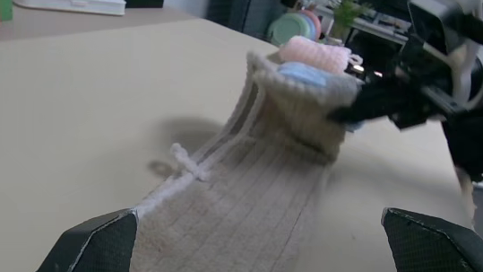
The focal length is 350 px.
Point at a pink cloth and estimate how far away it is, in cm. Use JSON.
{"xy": [330, 58], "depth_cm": 70.3}
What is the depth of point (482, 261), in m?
0.064
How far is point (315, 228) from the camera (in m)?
0.276
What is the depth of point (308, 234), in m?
0.267
